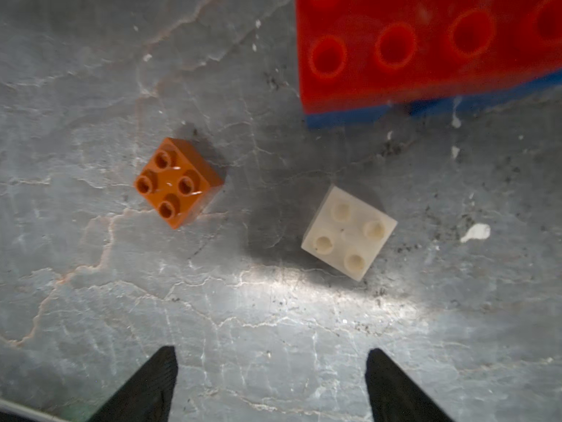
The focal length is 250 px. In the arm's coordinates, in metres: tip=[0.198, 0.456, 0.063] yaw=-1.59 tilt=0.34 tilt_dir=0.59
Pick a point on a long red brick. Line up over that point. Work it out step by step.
Long red brick: pixel (429, 49)
Spot straight below the gripper: (292, 297)
Error right in the image: about 0.039 m
Error up in the image: about 0.095 m
Image right, in the arm's axes = (cos(yaw), sin(yaw)) = (cos(-1.59), sin(-1.59)) = (-0.019, -1.000)
Image up, in the arm's axes = (-sin(yaw), cos(yaw)) = (1.000, -0.019)
Move = error right * image right + error up * image up = 0.039 * (-0.019, -1.000) + 0.095 * (1.000, -0.019) = (0.094, -0.041) m
Goal = tip + move = (0.198, 0.456) + (0.094, -0.041) = (0.292, 0.415) m
Distance to move = sqrt(0.094^2 + (-0.041)^2) = 0.103 m
Lined up to begin with (within 0.02 m)? 0.103 >= 0.02, so no
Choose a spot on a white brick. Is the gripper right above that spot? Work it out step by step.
White brick: pixel (349, 231)
Spot straight below the gripper: (292, 297)
Error right in the image: about 0.027 m
Error up in the image: about 0.043 m
Image right, in the arm's axes = (cos(yaw), sin(yaw)) = (cos(-1.59), sin(-1.59)) = (-0.019, -1.000)
Image up, in the arm's axes = (-sin(yaw), cos(yaw)) = (1.000, -0.019)
Move = error right * image right + error up * image up = 0.027 * (-0.019, -1.000) + 0.043 * (1.000, -0.019) = (0.042, -0.028) m
Goal = tip + move = (0.198, 0.456) + (0.042, -0.028) = (0.240, 0.428) m
Distance to move = sqrt(0.042^2 + (-0.028)^2) = 0.050 m
Lined up (within 0.02 m)? 0.050 >= 0.02, so no
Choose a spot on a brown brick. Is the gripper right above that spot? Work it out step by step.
Brown brick: pixel (177, 181)
Spot straight below the gripper: (292, 297)
Error right in the image: about -0.054 m
Error up in the image: about 0.062 m
Image right, in the arm's axes = (cos(yaw), sin(yaw)) = (cos(-1.59), sin(-1.59)) = (-0.019, -1.000)
Image up, in the arm's axes = (-sin(yaw), cos(yaw)) = (1.000, -0.019)
Move = error right * image right + error up * image up = -0.054 * (-0.019, -1.000) + 0.062 * (1.000, -0.019) = (0.063, 0.053) m
Goal = tip + move = (0.198, 0.456) + (0.063, 0.053) = (0.261, 0.509) m
Distance to move = sqrt(0.063^2 + 0.053^2) = 0.082 m
Lined up (within 0.02 m)? 0.082 >= 0.02, so no
